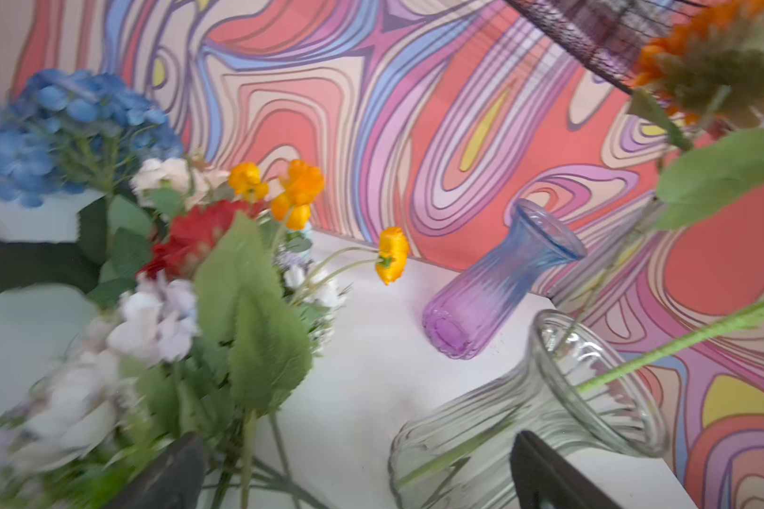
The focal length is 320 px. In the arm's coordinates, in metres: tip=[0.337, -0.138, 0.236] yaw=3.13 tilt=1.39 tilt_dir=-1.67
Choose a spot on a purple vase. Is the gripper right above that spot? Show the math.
Purple vase: at (469, 309)
Where the gripper would land: below the picture
Error right in the picture ≈ 0.239 m
Error up in the picture ≈ 0.272 m
Picture right, in the arm's axes = (cos(yaw), sin(yaw)) = (cos(3.13), sin(3.13)) = (-1.000, 0.012)
Picture up, in the arm's axes = (-sin(yaw), cos(yaw)) = (-0.012, -1.000)
Move = error right × picture right + error up × picture up = 0.239 × (-1.000, 0.012) + 0.272 × (-0.012, -1.000) = (-0.242, -0.269) m
Goal = tip + move = (0.337, -0.138) + (-0.242, -0.269) = (0.095, -0.407) m
Length of the move = √((-0.242)² + (-0.269)²) = 0.362 m
Lined up (within 0.02 m)? 0.362 ≥ 0.02, so no
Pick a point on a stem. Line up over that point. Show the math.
Stem: at (283, 459)
Where the gripper would land: below the picture
Error right in the picture ≈ 0.030 m
Error up in the picture ≈ 0.082 m
Picture right, in the arm's axes = (cos(yaw), sin(yaw)) = (cos(3.13), sin(3.13)) = (-1.000, 0.012)
Picture up, in the arm's axes = (-sin(yaw), cos(yaw)) = (-0.012, -1.000)
Move = error right × picture right + error up × picture up = 0.030 × (-1.000, 0.012) + 0.082 × (-0.012, -1.000) = (-0.031, -0.082) m
Goal = tip + move = (0.337, -0.138) + (-0.031, -0.082) = (0.306, -0.220) m
Length of the move = √((-0.031)² + (-0.082)²) = 0.088 m
Lined up to begin with (within 0.02 m)? 0.088 ≥ 0.02, so no
